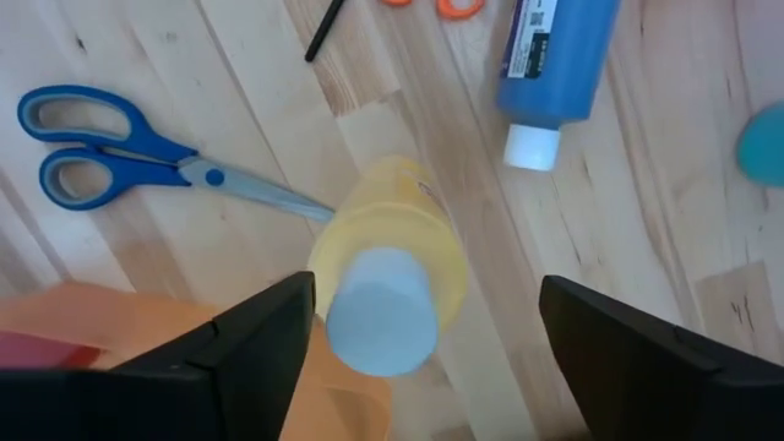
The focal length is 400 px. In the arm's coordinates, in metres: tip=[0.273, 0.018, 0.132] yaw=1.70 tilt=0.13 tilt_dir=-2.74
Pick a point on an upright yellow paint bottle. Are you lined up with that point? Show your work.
Upright yellow paint bottle: pixel (386, 276)
Going straight down, the gripper lands at: (432, 291)
Error right in the image ~ -0.012 m
Error up in the image ~ 0.009 m
Image right, in the arm's axes = (cos(yaw), sin(yaw)) = (cos(1.70), sin(1.70)) = (-0.129, 0.992)
Image up, in the arm's axes = (-sin(yaw), cos(yaw)) = (-0.992, -0.129)
Move = error right * image right + error up * image up = -0.012 * (-0.129, 0.992) + 0.009 * (-0.992, -0.129) = (-0.007, -0.013) m
Goal = tip + move = (0.273, 0.018) + (-0.007, -0.013) = (0.266, 0.005) m
Length of the move = sqrt((-0.007)**2 + (-0.013)**2) = 0.015 m
Lined up (within 0.02 m)? 0.015 < 0.02, so yes
